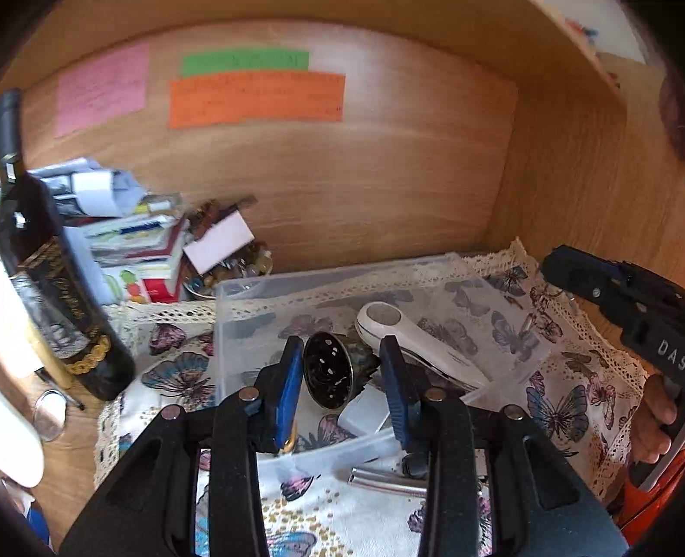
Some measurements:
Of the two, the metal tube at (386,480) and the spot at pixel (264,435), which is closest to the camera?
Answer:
The spot at pixel (264,435), I think.
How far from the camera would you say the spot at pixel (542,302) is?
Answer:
Roughly 13.5 inches from the viewpoint.
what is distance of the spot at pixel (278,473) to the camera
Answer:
5.5 inches.
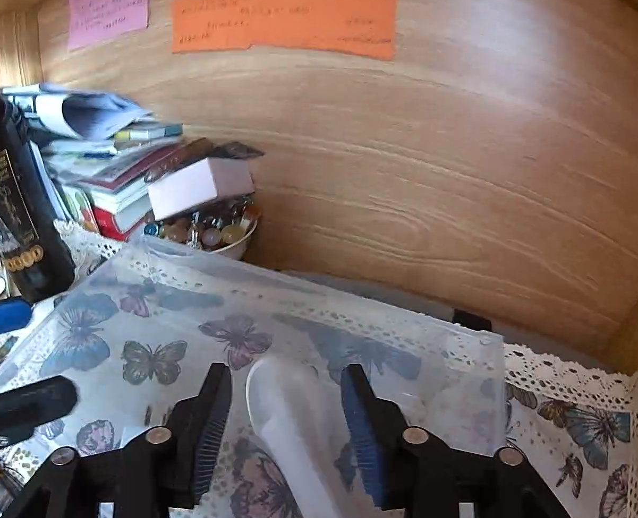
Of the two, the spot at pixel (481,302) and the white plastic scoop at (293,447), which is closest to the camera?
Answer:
The white plastic scoop at (293,447), I think.
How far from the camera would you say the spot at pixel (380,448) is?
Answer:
Roughly 2.7 inches from the viewpoint.
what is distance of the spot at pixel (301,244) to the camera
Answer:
13.2 inches.
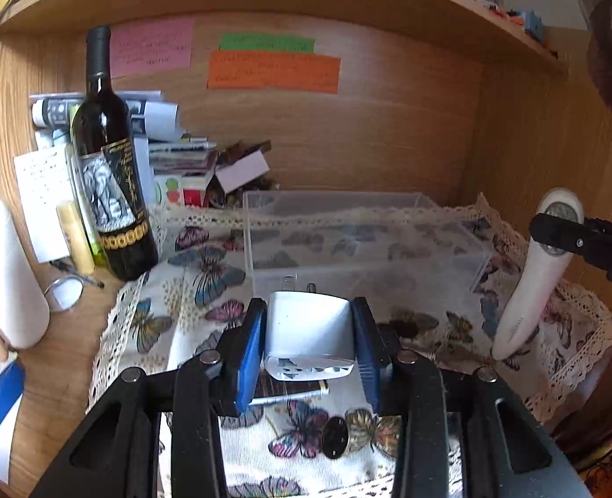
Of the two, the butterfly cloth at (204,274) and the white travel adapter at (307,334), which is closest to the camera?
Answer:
The white travel adapter, I think.
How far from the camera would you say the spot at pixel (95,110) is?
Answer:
Roughly 7.0 inches from the viewpoint.
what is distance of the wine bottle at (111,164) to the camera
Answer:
8.1 inches.
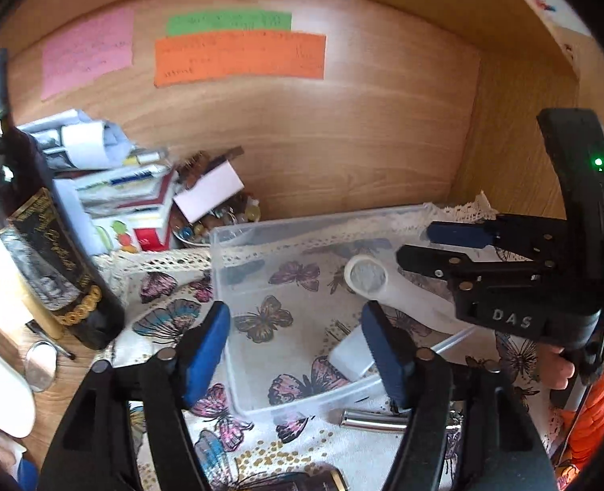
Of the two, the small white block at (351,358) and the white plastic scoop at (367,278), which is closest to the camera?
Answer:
The small white block, I think.
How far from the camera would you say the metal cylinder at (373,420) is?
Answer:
Roughly 5.7 inches from the viewpoint.
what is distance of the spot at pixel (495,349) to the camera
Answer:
7.6 inches.
